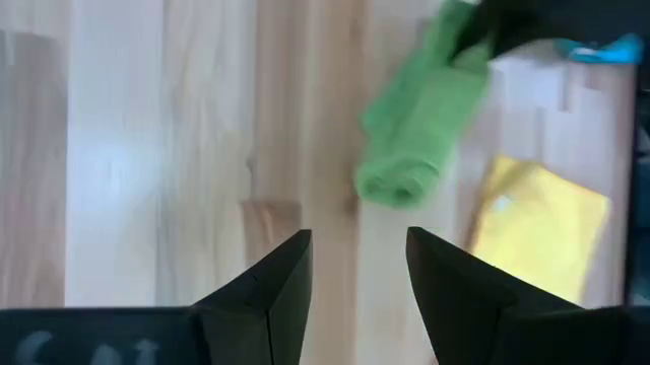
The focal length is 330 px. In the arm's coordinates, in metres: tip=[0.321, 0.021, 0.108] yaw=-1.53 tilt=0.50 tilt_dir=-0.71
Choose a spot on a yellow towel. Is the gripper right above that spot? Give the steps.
Yellow towel: pixel (542, 214)
Where the gripper would land: (285, 217)
Offset right in the picture ≈ 0.236 m
Offset up in the picture ≈ -0.006 m
Picture right, in the arm's axes = (cos(yaw), sin(yaw)) = (cos(-1.53), sin(-1.53)) = (0.041, -0.999)
Picture up, in the arm's axes = (-sin(yaw), cos(yaw)) = (0.999, 0.041)
Move = offset right × picture right + offset up × picture up = 0.236 × (0.041, -0.999) + (-0.006) × (0.999, 0.041) = (0.004, -0.236) m
New position = tip + move = (0.321, 0.021) + (0.004, -0.236) = (0.325, -0.215) m
Length of the move = √(0.004² + (-0.236)²) = 0.236 m
Lined up (within 0.02 m)? 0.236 ≥ 0.02, so no
